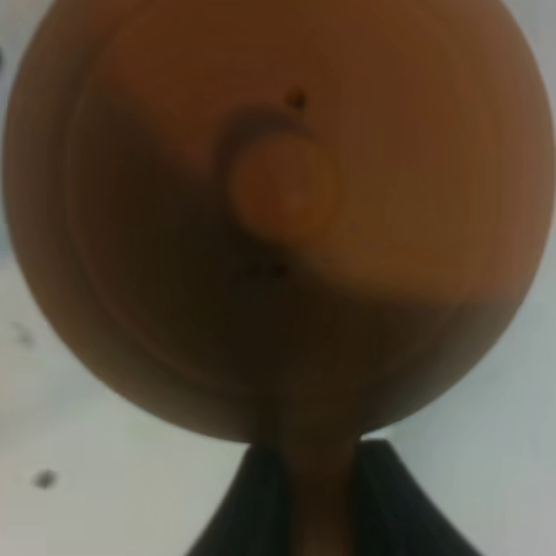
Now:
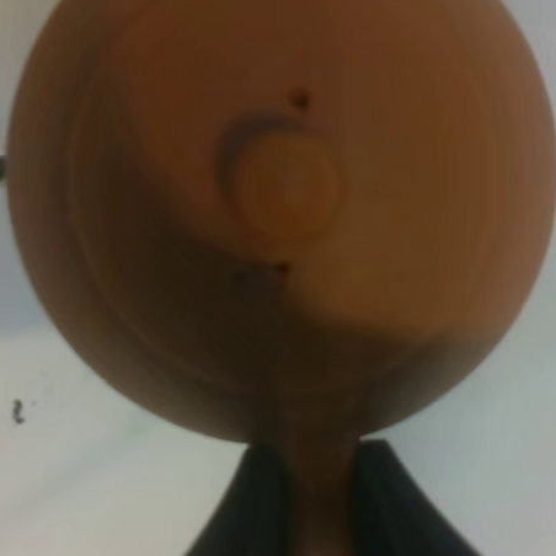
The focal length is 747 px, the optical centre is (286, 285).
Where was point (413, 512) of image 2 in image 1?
on the gripper
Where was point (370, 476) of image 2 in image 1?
on the gripper
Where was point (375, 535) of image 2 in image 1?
on the gripper
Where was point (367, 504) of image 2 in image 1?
on the gripper
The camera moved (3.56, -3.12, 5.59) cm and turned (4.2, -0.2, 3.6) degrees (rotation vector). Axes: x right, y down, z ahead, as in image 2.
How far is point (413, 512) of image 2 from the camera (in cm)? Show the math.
In image 1: it moves with the camera, so can't triangulate
Estimated depth ≈ 9.2 cm
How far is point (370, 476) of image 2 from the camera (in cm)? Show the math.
In image 1: it moves with the camera, so can't triangulate
Estimated depth ≈ 10.2 cm
